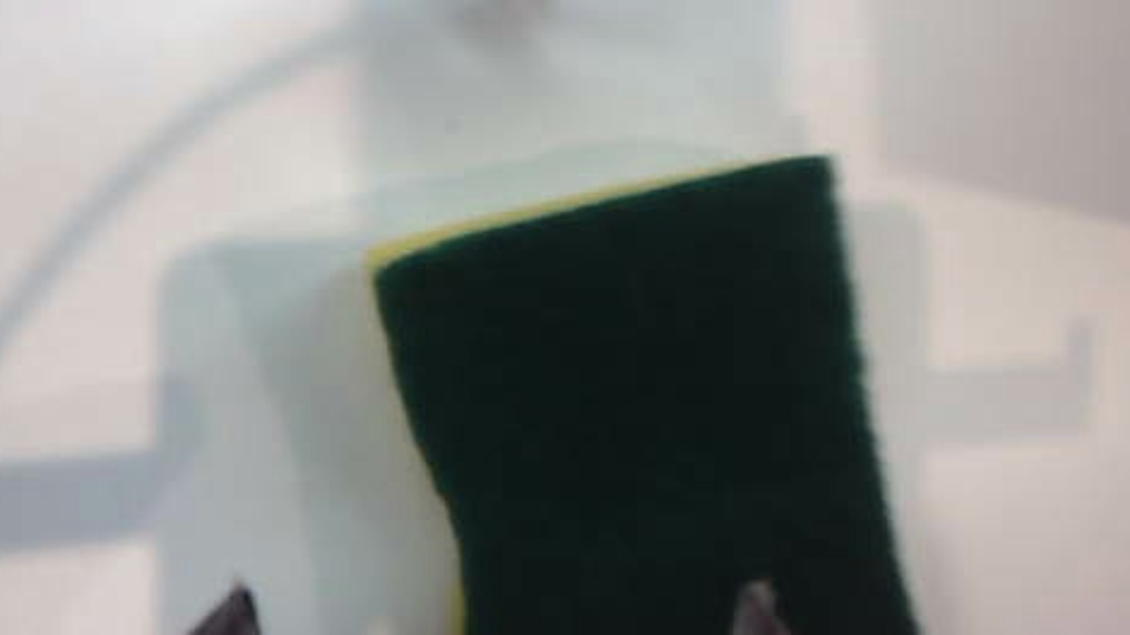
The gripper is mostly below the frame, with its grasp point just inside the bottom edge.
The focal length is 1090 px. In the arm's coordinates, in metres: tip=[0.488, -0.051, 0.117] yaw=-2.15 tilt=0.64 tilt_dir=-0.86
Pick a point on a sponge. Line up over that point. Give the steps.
Sponge: pixel (631, 371)
Where the gripper would land: (441, 501)
Error right in the image ≈ 0.026 m
Error up in the image ≈ 0.019 m
Image right, in the arm's axes = (cos(yaw), sin(yaw)) = (cos(-2.15), sin(-2.15)) = (-0.547, -0.837)
Image up, in the arm's axes = (-sin(yaw), cos(yaw)) = (0.837, -0.547)
Move = error right × image right + error up × image up = 0.026 × (-0.547, -0.837) + 0.019 × (0.837, -0.547) = (0.002, -0.032) m
New position = tip + move = (0.488, -0.051) + (0.002, -0.032) = (0.490, -0.083) m
Distance to move = √(0.002² + (-0.032)²) = 0.032 m
Lined up before the move (within 0.02 m)? 0.032 ≥ 0.02, so no
